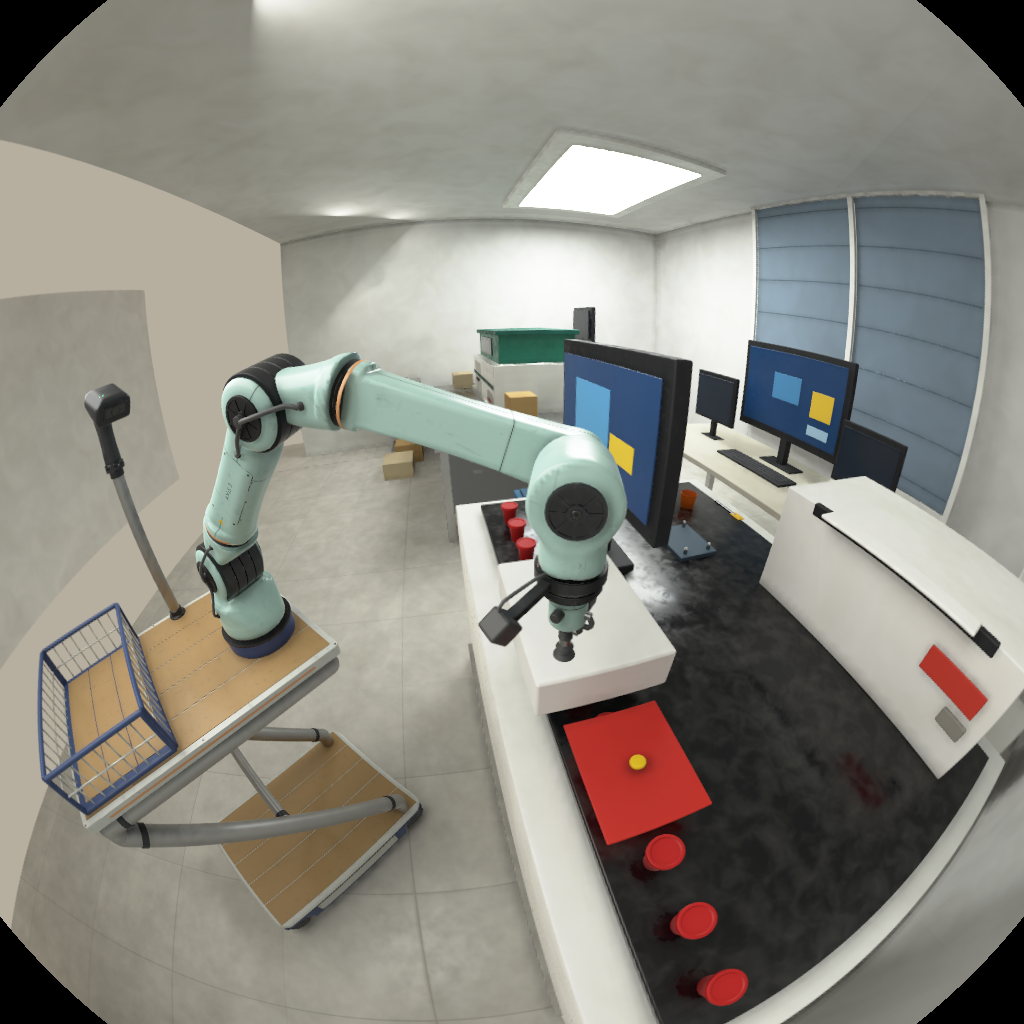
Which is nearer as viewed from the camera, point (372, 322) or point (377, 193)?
point (377, 193)

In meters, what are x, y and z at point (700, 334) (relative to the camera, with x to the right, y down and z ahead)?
(2.325, -2.189, 4.130)

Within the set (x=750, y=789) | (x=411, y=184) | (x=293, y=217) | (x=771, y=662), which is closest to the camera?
(x=750, y=789)

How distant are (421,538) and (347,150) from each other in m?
2.986

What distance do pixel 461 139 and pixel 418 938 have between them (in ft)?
13.429

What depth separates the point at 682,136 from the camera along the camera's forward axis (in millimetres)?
1563

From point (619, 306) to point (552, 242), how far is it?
1294 millimetres

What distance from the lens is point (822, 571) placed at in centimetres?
72.9

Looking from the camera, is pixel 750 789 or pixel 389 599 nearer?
pixel 750 789

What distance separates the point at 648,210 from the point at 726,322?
5.160 ft

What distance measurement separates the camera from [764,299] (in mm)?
2890

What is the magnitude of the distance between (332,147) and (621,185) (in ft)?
7.922

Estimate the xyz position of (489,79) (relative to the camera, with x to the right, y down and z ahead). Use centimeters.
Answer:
(-11.5, -220.3, 112.1)

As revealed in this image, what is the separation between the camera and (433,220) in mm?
3882

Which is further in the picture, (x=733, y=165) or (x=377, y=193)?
(x=377, y=193)

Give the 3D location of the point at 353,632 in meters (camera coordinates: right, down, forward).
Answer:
(-0.898, 0.683, 2.035)

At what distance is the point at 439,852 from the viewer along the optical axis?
3.297 feet

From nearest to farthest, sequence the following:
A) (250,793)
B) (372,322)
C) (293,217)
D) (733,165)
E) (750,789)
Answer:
(750,789)
(250,793)
(733,165)
(293,217)
(372,322)

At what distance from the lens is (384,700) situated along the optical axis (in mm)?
1633

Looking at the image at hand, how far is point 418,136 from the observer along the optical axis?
1713mm

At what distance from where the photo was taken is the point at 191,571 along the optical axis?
2.493 metres

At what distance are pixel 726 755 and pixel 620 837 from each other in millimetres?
280

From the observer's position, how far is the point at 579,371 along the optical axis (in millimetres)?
1015
